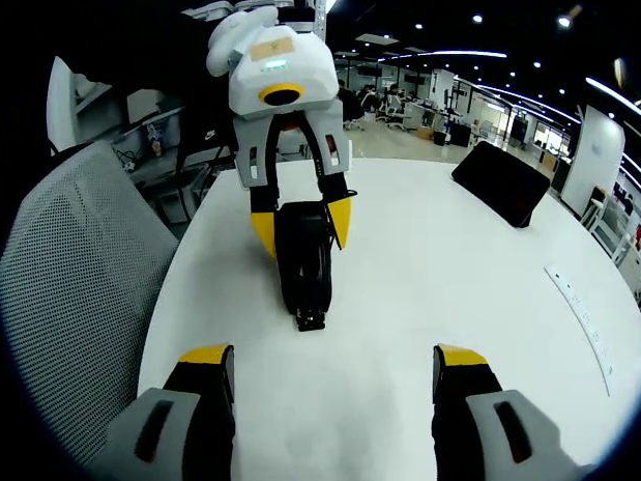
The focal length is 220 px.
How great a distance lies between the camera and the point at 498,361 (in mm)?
140

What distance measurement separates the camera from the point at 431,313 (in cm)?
19.5

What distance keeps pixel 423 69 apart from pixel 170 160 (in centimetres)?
633.4

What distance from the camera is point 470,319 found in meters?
0.184

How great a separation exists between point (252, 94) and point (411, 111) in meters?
5.291

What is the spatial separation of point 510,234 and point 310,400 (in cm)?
42.5

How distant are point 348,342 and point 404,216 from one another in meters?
0.228

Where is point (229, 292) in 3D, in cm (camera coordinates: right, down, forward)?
(-9.8, 5.6, 21.8)

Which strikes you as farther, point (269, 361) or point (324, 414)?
point (269, 361)

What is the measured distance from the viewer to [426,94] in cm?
451.4

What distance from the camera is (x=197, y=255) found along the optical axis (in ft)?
0.859

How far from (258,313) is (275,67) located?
201 mm

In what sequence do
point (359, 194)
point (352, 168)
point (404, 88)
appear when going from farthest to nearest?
point (404, 88)
point (352, 168)
point (359, 194)

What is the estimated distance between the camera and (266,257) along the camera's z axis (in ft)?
0.853

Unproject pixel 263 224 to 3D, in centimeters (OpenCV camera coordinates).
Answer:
(-4.9, -1.4, 18.3)

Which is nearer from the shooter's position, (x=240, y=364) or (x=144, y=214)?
(x=240, y=364)

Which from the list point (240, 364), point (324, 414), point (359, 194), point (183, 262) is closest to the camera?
point (324, 414)

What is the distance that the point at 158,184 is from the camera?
1.257 metres

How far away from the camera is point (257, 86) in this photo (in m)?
0.099

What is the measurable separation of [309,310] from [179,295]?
0.154 metres

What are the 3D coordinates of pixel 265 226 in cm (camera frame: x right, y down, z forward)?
(-4.7, -1.2, 18.4)

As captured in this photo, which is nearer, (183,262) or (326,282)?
(326,282)

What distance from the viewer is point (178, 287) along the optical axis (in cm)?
21.9
